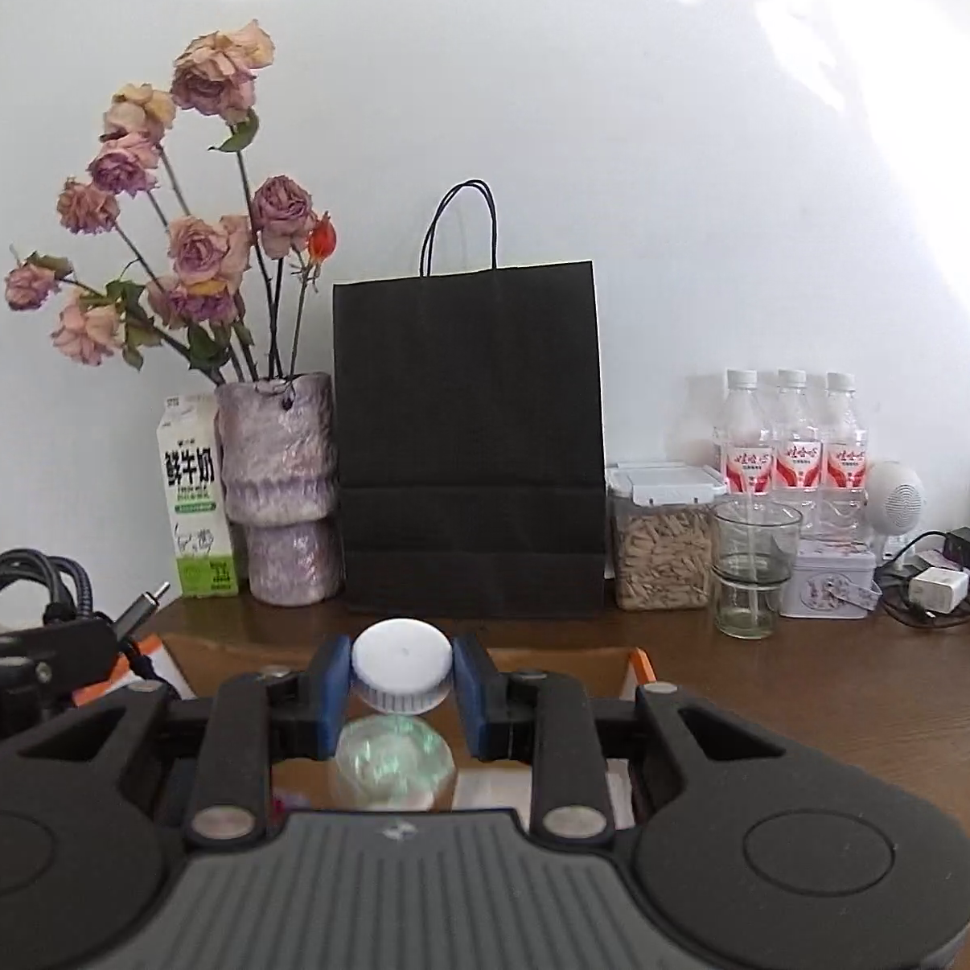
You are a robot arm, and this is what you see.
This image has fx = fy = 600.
If you measured from the camera, would the black paper bag or the milk carton be closer?
1: the milk carton
2: the black paper bag
Answer:
2
